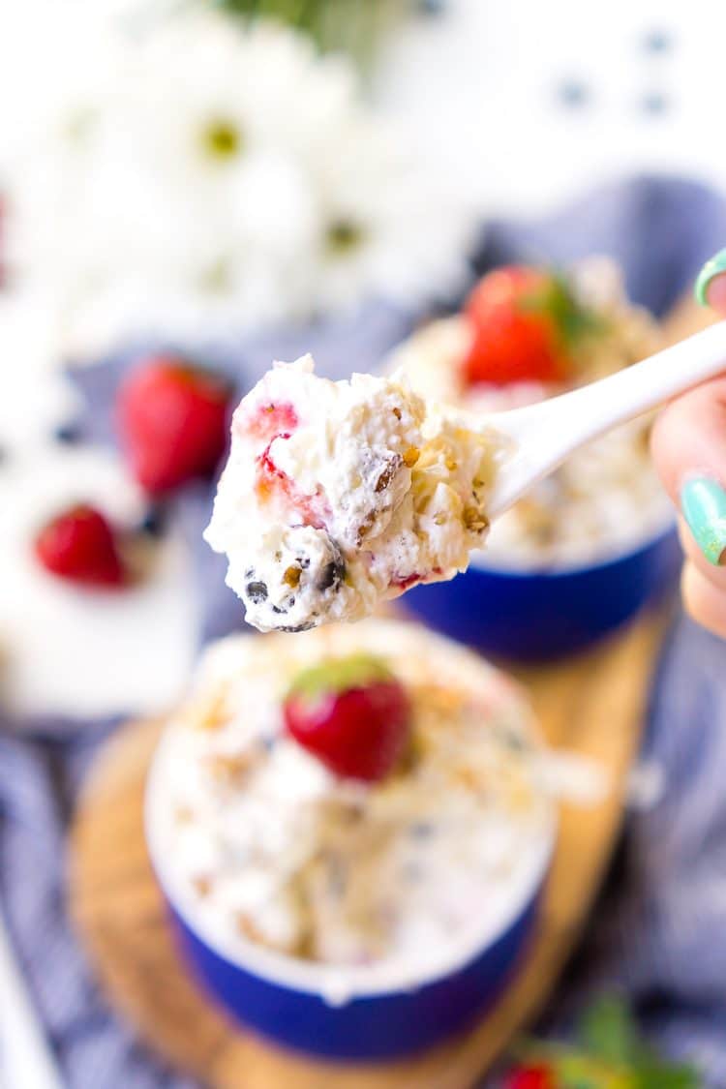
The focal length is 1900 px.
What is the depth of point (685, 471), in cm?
34.6
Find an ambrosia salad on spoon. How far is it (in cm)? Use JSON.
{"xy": [344, 497], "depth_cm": 32.1}
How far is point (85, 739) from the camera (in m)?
0.516
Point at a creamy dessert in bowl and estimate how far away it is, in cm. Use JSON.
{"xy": [349, 833], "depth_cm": 42.6}
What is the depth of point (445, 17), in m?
0.735
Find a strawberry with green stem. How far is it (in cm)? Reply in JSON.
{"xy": [524, 328], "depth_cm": 50.9}
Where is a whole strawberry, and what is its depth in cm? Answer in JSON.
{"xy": [172, 421], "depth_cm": 56.3}
